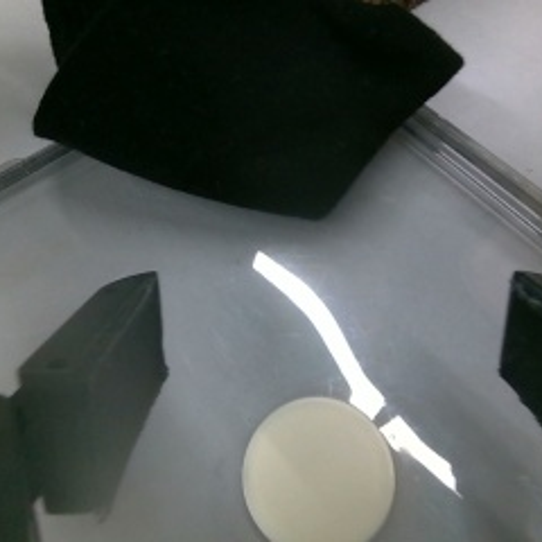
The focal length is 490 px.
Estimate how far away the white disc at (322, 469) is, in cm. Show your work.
True size ~ 3.4 cm
Opposite edges: (245, 469), (391, 469)
Size in the image = 391 - 245 = 146 px
Depth = focal length * true size / size in the image = 490 * 3.4 / 146 = 11.4 cm
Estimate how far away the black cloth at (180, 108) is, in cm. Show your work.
True size ~ 11.1 cm
Opposite edges: (39, 108), (414, 108)
Size in the image = 414 - 39 = 375 px
Depth = focal length * true size / size in the image = 490 * 11.1 / 375 = 14.5 cm
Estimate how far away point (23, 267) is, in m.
0.162
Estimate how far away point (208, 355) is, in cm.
13.8
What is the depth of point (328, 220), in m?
0.157
